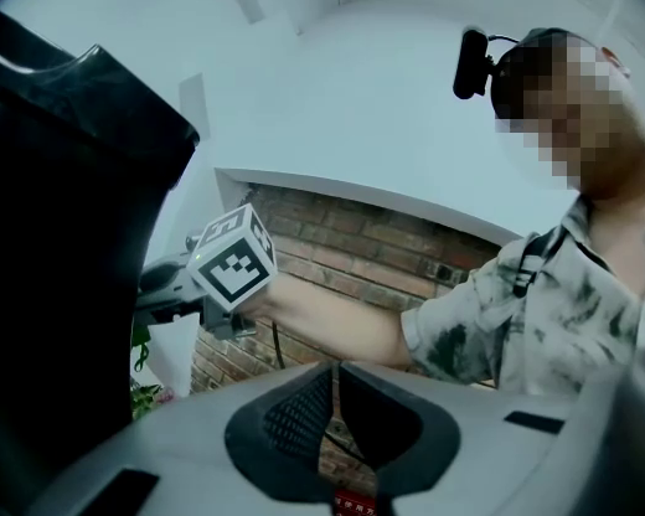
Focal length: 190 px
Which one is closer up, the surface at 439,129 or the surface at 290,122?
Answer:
the surface at 439,129
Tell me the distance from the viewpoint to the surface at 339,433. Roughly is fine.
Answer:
43 cm
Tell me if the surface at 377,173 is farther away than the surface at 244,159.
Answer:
no
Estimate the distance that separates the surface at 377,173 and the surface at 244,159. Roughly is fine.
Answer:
38 cm
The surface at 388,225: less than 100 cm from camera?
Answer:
yes
